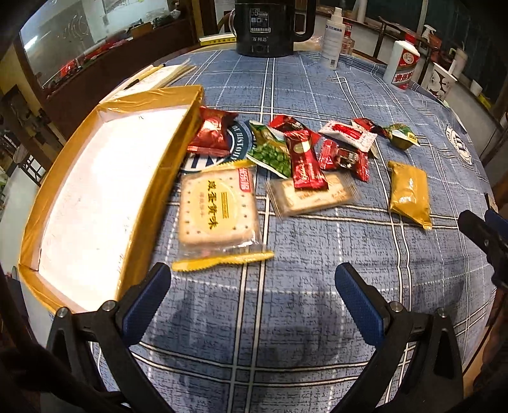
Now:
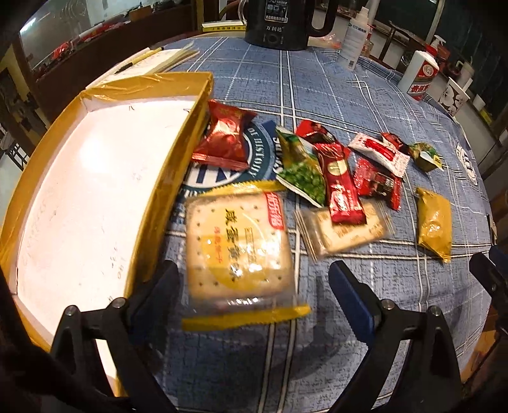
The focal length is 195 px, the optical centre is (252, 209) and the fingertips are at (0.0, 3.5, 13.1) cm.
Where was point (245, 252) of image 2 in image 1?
[221, 208]
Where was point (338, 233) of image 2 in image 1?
[300, 196]
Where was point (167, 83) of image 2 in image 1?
[168, 96]
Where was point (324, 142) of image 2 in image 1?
[293, 130]
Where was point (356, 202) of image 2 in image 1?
[317, 172]
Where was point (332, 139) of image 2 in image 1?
[300, 127]
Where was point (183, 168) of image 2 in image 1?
[179, 157]
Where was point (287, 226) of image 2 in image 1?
[258, 193]
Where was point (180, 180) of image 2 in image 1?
[177, 166]
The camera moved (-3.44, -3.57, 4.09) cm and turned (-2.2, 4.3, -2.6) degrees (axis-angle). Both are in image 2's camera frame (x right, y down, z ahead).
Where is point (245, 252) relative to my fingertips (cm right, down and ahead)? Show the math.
Match in image 1: (221, 208)
Lens distortion: small
Corrected for the turn = (221, 208) rotated by (2.2, -4.3, 2.6) degrees = (206, 199)
Shift in y = 199 - 252 = -53 px
Pixels from centre = 199 - 209 = -10 px
Depth = (focal length × move down - pixels from centre × move ahead) / shift = (195 × (-3.57) - (-10) × 4.09) / (-53) = (-696.15 - (-40.9)) / (-53) = -655.25 / (-53) = 12.4 cm
Right of the camera = (x - centre x) × depth / focal length = (245 - 252) × 12.4 / 195 = -0.4 cm
Down from the camera = (y - centre y) × depth / focal length = (252 - 209) × 12.4 / 195 = 2.7 cm
Offset = (right, down, depth) - fingertips = (-0.4, 2.7, 12.4) - (0.0, 3.5, 13.1) = (-0.4, -0.8, -0.7) cm
Between the fingers? yes
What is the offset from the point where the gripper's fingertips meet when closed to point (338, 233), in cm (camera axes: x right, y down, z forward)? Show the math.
Match in image 1: (300, 196)
Lens distortion: too large to triangulate
Depth by eye ≈ 14.0 cm
Right of the camera ≈ 6.7 cm
Down from the camera ≈ 1.8 cm
Offset = (right, down, depth) - fingertips = (6.7, 1.8, 14.0) - (0.0, 3.5, 13.1) = (6.7, -1.7, 0.9) cm
Between the fingers? no
